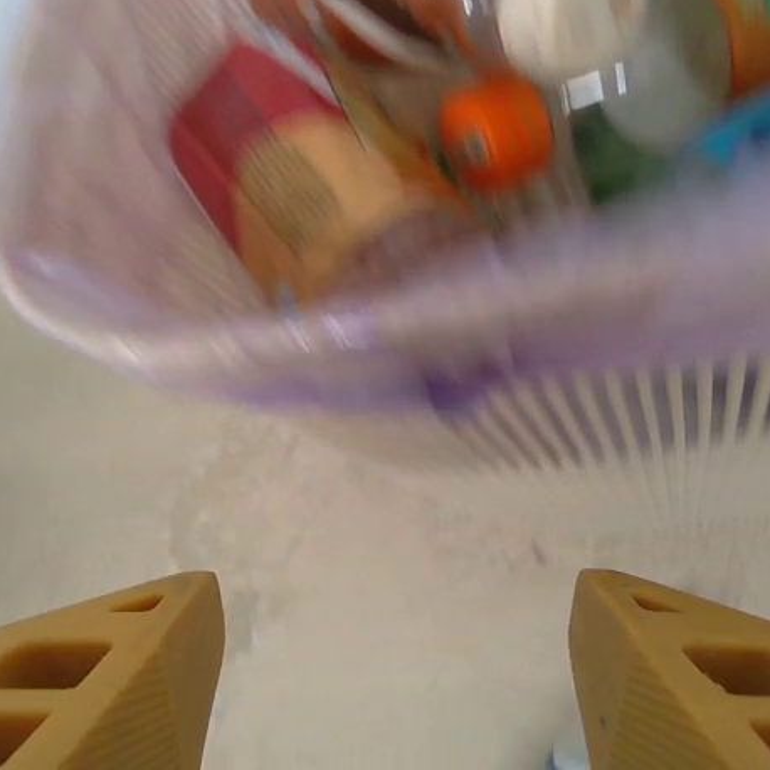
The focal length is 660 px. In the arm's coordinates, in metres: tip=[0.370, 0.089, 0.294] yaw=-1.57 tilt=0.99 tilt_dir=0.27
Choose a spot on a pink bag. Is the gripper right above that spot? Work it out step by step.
Pink bag: at (363, 358)
Where the gripper would land: (615, 669)
Offset right in the image ≈ -0.001 m
Offset up in the image ≈ 0.033 m
Image right, in the arm's axes = (cos(yaw), sin(yaw)) = (cos(-1.57), sin(-1.57)) = (0.001, -1.000)
Image up, in the arm's axes = (-sin(yaw), cos(yaw)) = (1.000, 0.001)
Move = offset right * image right + offset up * image up = -0.001 * (0.001, -1.000) + 0.033 * (1.000, 0.001) = (0.033, 0.001) m
Target = tip + move = (0.370, 0.089) + (0.033, 0.001) = (0.403, 0.090) m
Length of the move = sqrt(0.033^2 + 0.001^2) = 0.033 m
Lined up (within 0.02 m)? 0.033 >= 0.02, so no
